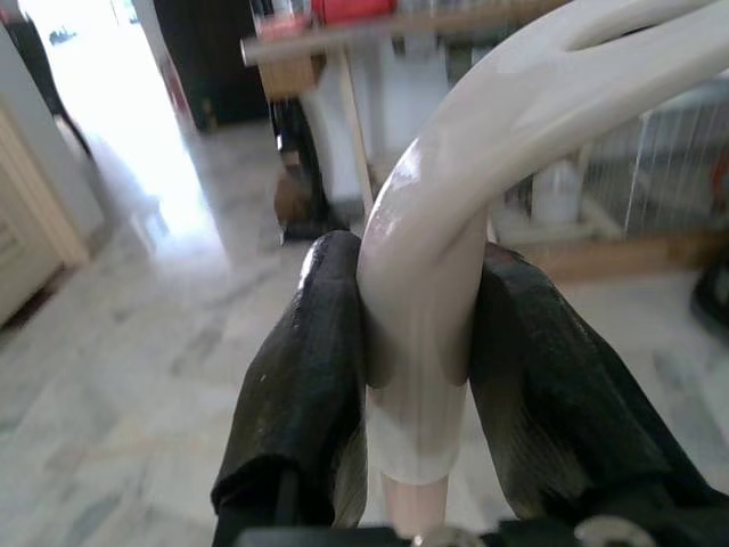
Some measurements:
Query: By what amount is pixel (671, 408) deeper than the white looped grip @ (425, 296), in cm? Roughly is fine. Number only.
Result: 80
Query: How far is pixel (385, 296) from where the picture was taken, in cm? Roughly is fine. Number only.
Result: 7
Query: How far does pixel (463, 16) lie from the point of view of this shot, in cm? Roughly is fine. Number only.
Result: 98
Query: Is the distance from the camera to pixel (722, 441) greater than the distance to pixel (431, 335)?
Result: yes
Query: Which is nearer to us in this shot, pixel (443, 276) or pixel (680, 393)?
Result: pixel (443, 276)
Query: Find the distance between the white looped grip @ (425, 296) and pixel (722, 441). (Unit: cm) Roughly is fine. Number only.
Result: 103
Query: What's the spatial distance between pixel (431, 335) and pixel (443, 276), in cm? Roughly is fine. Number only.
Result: 1
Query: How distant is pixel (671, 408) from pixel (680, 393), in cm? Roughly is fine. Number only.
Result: 4
